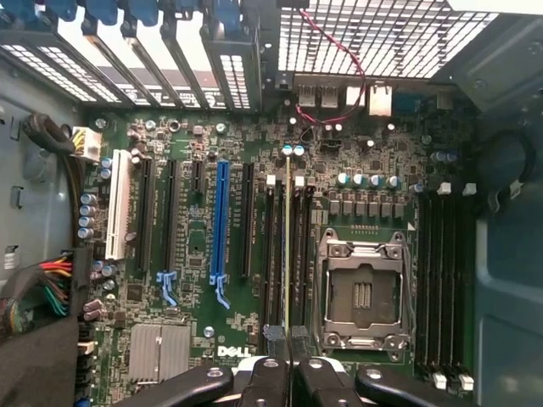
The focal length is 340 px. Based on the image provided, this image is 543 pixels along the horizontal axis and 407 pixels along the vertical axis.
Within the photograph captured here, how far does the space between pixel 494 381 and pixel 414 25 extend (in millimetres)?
253

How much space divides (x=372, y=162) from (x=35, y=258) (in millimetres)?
263

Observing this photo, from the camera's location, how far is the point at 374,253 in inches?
10.47

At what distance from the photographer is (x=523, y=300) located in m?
0.221

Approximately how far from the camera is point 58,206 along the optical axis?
255 mm

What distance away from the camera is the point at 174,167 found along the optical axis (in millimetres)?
267

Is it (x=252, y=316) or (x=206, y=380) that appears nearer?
(x=206, y=380)

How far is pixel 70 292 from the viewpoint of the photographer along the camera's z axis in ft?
0.808

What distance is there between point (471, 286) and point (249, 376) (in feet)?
0.806

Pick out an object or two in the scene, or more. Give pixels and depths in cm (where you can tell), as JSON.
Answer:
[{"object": "bare CPU socket", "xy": [361, 292], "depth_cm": 26.7}, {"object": "ram", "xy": [287, 254]}]

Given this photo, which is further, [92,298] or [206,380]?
[92,298]

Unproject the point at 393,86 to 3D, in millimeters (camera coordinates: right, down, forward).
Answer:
(94, -92, 254)

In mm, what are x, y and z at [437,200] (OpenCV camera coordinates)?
(136, -6, 270)

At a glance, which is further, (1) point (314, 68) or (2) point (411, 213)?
(2) point (411, 213)

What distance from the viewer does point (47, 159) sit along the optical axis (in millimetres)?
234

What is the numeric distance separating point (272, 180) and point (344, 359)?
0.154 m

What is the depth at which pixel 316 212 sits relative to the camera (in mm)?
273

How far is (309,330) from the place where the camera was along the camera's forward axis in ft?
0.873
